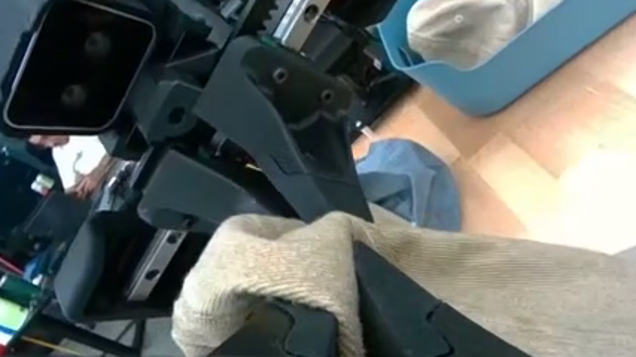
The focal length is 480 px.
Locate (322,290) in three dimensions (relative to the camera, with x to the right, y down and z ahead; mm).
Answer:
(1, 18, 77)

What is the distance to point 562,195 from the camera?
425 millimetres

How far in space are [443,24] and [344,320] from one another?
0.509 m

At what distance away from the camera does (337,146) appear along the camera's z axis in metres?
0.162

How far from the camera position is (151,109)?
165 millimetres

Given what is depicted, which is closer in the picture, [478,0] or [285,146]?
[285,146]

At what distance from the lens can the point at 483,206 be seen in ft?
1.583

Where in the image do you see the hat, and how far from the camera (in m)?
(300, 256), 0.087 m

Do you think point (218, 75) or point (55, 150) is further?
point (55, 150)

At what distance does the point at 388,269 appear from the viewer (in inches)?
3.42

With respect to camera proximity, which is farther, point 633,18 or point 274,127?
point 633,18

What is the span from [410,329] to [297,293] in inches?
0.75

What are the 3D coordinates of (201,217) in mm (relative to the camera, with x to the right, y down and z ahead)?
(-43, 14, 174)

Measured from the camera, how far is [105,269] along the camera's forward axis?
193mm

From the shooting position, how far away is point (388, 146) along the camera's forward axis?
508 mm

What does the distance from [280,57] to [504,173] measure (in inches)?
15.04

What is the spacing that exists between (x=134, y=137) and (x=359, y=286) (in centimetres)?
12.8

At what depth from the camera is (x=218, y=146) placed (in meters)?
0.170
